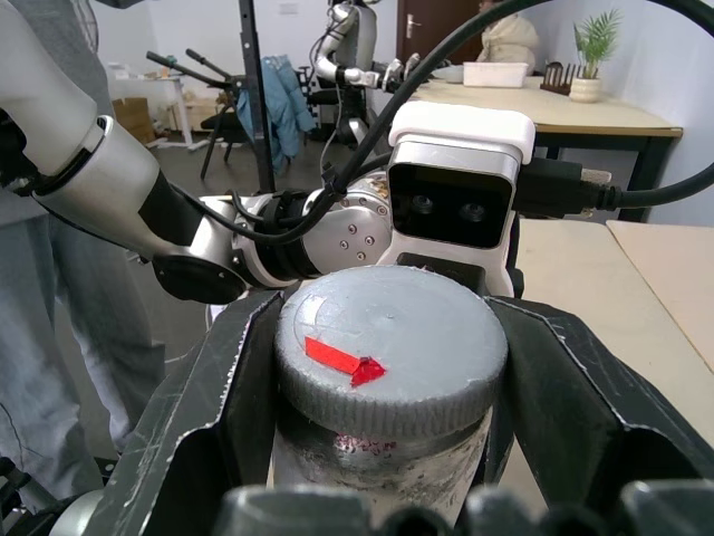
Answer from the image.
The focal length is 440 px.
To fit around the grey lid seen at (437,340), the fingers should spread 4 cm.
